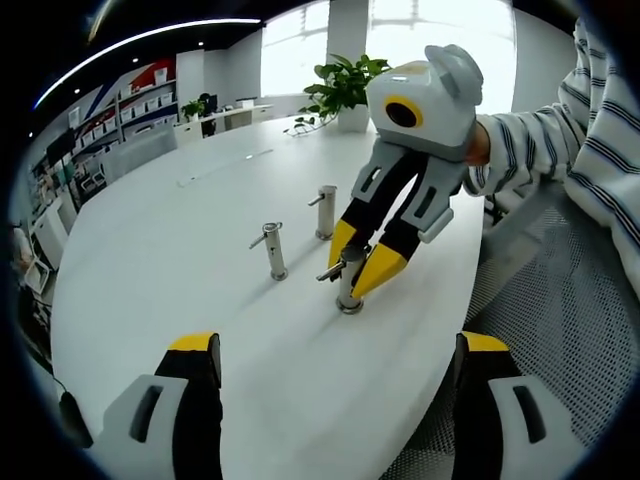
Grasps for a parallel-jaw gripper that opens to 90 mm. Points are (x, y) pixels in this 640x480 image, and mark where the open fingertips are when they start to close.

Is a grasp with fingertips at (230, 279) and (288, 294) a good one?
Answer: No

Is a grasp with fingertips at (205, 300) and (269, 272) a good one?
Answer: No

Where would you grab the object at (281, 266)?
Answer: [[264, 275], [284, 236]]

